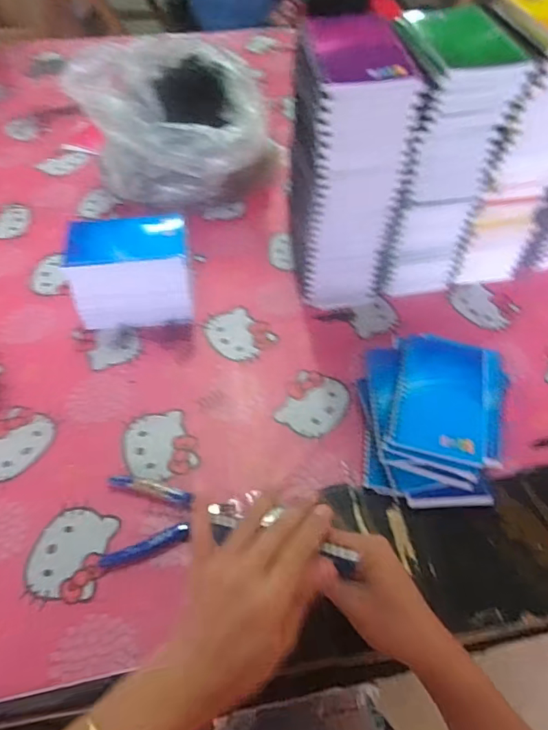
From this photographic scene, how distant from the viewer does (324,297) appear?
2.057ft

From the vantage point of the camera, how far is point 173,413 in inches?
21.40

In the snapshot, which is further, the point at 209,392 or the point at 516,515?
the point at 209,392

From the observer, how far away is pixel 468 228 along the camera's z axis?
588 millimetres

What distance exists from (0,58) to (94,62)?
1.730ft

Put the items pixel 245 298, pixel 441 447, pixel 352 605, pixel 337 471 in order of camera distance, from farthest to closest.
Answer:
pixel 245 298 → pixel 337 471 → pixel 441 447 → pixel 352 605

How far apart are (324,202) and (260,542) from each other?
0.336 metres

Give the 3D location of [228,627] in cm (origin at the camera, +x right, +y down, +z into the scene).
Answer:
(-3.0, 17.3, 33.3)

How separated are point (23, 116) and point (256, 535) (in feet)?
3.045

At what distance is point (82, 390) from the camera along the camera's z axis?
560mm

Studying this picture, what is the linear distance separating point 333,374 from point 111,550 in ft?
0.962

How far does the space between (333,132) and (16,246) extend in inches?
19.83

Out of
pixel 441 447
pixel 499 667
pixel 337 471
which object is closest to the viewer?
pixel 441 447

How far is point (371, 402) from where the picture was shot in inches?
19.99

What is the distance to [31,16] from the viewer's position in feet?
6.837

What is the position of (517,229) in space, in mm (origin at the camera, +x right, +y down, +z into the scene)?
(311, -174, 625)

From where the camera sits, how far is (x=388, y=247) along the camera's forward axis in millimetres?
581

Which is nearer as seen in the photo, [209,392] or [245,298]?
[209,392]

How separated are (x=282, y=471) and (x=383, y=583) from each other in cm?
16.1

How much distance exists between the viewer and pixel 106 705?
0.328m

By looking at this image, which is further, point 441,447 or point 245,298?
point 245,298

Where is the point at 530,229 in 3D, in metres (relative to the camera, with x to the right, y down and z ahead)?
(0.323, -0.170, 0.616)

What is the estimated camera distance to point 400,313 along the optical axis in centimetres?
63.1
